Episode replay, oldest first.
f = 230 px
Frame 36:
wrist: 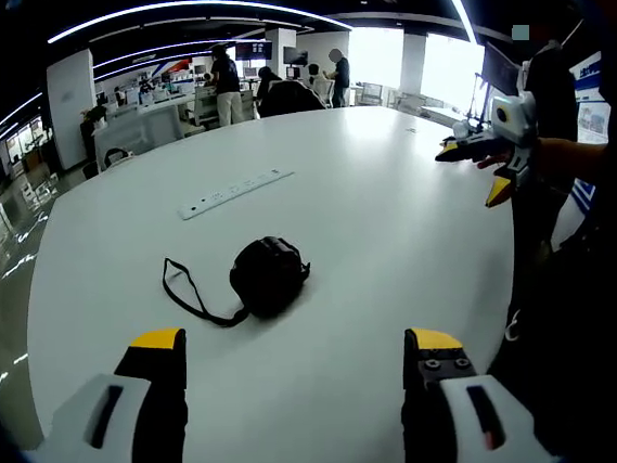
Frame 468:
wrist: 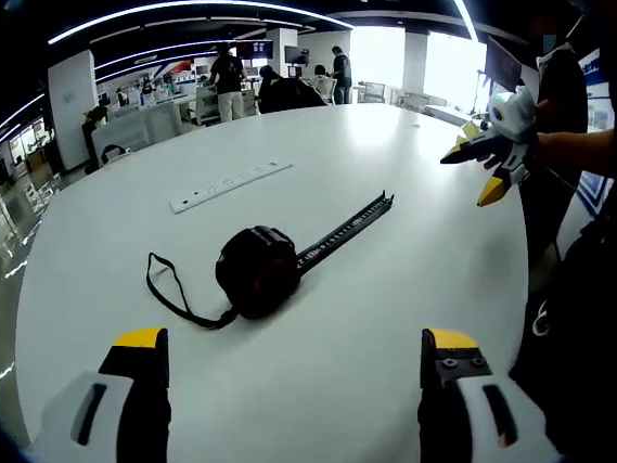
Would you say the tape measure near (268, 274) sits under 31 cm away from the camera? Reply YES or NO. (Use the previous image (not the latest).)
YES
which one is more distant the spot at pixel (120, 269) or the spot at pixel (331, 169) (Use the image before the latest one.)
spot at pixel (331, 169)
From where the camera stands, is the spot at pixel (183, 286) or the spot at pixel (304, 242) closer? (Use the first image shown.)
spot at pixel (183, 286)
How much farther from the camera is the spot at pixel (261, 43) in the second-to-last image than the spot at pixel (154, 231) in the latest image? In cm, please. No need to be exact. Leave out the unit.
245
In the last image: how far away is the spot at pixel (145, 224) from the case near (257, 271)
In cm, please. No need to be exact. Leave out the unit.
30
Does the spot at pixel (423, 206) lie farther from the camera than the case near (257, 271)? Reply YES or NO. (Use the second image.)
YES
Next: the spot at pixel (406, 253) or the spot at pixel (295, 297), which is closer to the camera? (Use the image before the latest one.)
spot at pixel (295, 297)
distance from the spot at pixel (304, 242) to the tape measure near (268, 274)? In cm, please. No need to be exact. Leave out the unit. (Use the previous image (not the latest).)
15
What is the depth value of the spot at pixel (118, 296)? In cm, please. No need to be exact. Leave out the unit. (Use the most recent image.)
23
